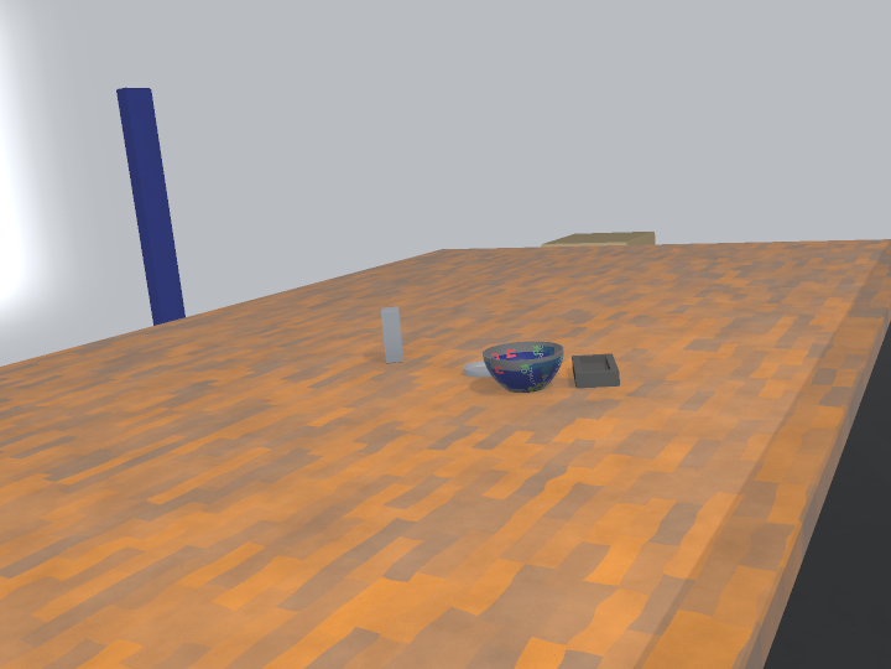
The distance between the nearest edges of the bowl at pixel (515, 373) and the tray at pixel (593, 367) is 1.5 cm.
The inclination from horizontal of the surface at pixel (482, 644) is 0 degrees.
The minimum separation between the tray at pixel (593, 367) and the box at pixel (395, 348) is 22.4 cm.
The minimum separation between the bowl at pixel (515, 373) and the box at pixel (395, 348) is 17.2 cm.
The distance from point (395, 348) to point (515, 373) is 24.3 cm.
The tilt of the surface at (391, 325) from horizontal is 90 degrees.
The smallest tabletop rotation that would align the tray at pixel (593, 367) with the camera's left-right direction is 84 degrees.
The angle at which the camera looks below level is 12 degrees.
